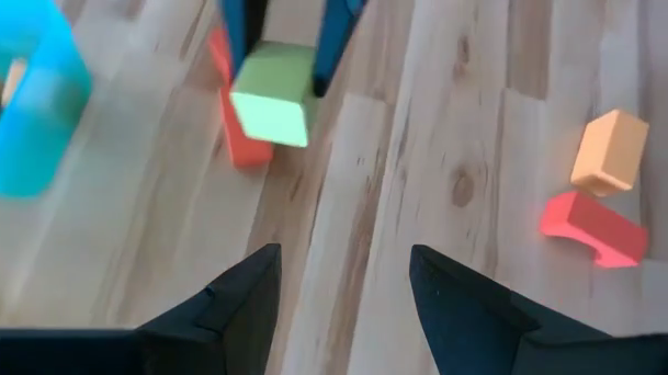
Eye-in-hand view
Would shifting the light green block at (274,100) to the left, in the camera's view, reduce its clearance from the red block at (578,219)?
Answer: no
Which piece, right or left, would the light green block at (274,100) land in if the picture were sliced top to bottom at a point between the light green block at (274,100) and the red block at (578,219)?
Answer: left
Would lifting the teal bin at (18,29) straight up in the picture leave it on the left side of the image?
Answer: yes
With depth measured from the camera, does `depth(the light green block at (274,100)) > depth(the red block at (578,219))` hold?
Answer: no
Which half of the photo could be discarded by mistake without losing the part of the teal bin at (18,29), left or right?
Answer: right
